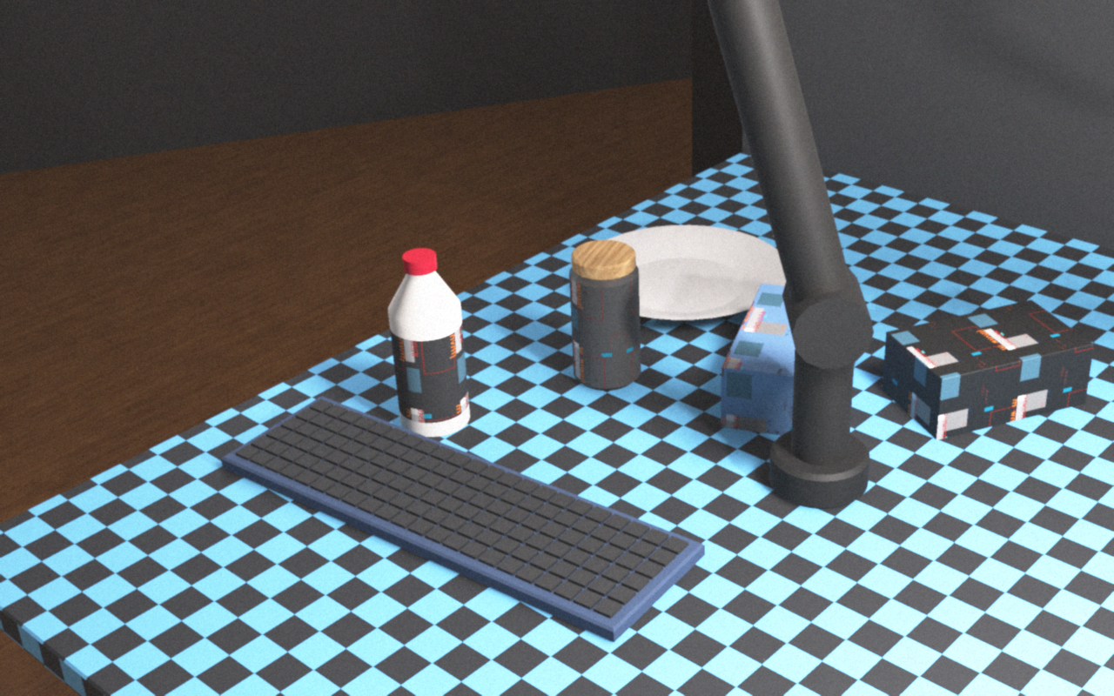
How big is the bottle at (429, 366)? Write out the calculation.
Actual size ≈ 17.9 cm
Edges: (418, 249), (437, 436)
Size in pixels = sqrt((437 - 418)^2 + (436 - 249)^2) = 188 px
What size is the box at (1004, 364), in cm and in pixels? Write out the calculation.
Actual size ≈ 19.2 cm
Edges: (884, 392), (1093, 345)
Size in pixels = sqrt((1093 - 884)^2 + (392 - 345)^2) = 214 px
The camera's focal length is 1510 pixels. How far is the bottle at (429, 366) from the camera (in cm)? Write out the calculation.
Depth = focal length * actual size / size in pixels = 1510 * 17.9 / 188 = 143.8 cm
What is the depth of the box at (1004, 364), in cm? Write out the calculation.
Depth = focal length * actual size / size in pixels = 1510 * 19.2 / 214 = 135.5 cm
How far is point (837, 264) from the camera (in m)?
1.191
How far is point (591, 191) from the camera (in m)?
4.138
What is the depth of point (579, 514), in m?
1.262
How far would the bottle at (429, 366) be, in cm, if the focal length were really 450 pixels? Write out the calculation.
Depth = focal length * actual size / size in pixels = 450 * 17.9 / 188 = 42.8 cm
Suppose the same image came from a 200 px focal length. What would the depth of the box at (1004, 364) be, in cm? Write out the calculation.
Depth = focal length * actual size / size in pixels = 200 * 19.2 / 214 = 17.9 cm
